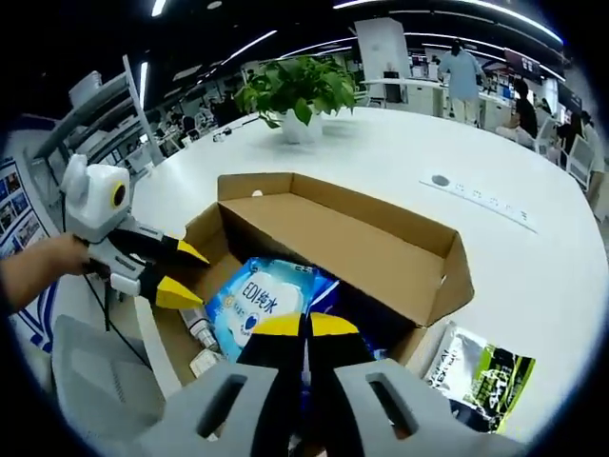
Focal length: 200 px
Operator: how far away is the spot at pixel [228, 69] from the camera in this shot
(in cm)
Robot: About 455.4 centimeters
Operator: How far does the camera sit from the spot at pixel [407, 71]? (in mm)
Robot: About 3545 millimeters
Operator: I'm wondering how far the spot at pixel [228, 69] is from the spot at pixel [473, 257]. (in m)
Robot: About 7.058 meters
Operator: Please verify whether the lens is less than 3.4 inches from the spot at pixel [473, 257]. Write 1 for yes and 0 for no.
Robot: 0
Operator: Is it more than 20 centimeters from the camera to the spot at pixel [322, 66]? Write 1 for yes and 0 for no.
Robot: 1
